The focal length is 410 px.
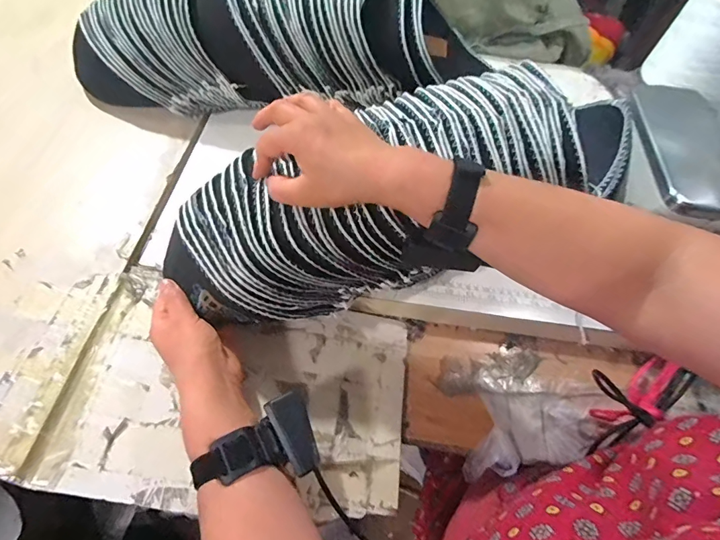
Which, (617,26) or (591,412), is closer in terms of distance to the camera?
(591,412)

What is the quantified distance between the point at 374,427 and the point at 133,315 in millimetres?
287

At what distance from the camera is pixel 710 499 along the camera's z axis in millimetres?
197

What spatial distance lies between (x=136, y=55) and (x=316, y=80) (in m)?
0.24

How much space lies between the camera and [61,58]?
0.67m

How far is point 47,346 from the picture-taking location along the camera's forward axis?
0.42 metres

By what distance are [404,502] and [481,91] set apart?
89.9cm

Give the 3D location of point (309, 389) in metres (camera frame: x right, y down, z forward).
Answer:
(-0.054, 0.128, 0.444)

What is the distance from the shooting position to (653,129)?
0.49 meters

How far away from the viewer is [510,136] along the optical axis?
1.364 feet

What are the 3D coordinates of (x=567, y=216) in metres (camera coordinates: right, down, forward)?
(0.155, -0.040, 0.310)

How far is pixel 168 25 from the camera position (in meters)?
0.52

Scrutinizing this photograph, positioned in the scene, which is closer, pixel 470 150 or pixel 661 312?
pixel 661 312

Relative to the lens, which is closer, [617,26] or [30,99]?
[30,99]

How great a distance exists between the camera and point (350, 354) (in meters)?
0.47

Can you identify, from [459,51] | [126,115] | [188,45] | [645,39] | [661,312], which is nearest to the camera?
[661,312]

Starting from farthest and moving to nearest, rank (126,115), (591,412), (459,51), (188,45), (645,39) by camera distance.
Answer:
(645,39) > (459,51) > (126,115) > (188,45) > (591,412)

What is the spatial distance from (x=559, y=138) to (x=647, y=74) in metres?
0.42

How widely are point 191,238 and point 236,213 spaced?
5.0 centimetres

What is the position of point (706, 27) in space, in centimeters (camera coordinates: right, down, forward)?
(50.3, -35.1, 60.2)

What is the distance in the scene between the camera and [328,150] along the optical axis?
33.8 centimetres

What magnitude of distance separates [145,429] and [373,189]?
0.32 m

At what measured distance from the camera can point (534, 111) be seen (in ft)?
1.42
